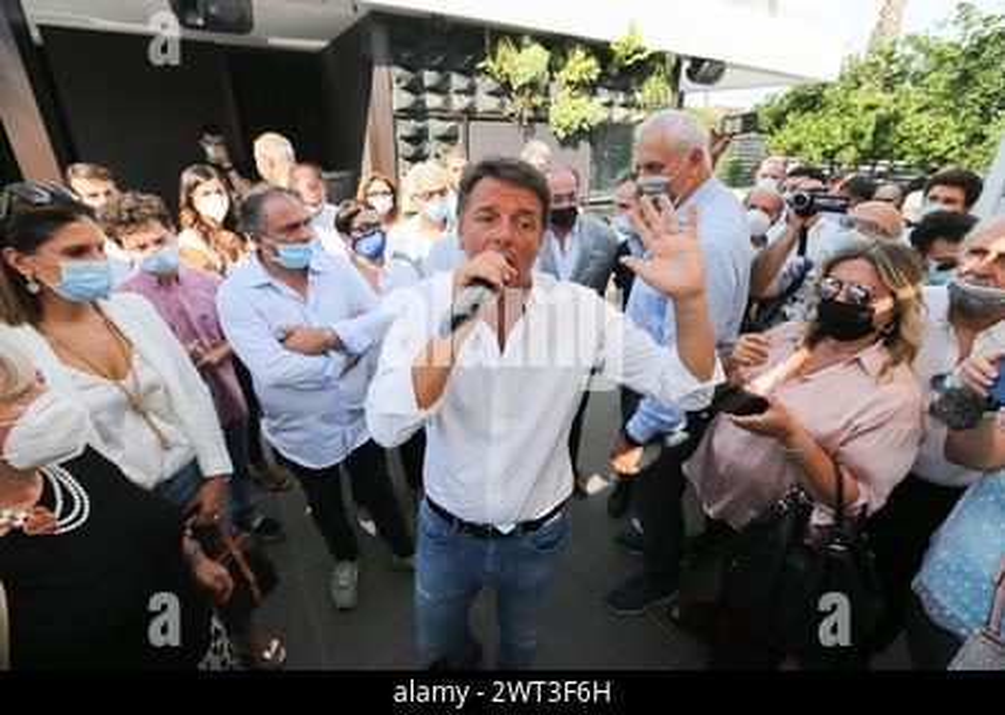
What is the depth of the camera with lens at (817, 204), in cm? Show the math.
Endpoints: (787, 203), (848, 202)
Actual span ≈ 32.5 cm
Span in the image = sqrt((848 - 787)^2 + (203 - 202)^2) = 61 px
Focal length ≈ 470 px
Depth = focal length * actual span / span in the image = 470 * 32.5 / 61 = 250.4 cm
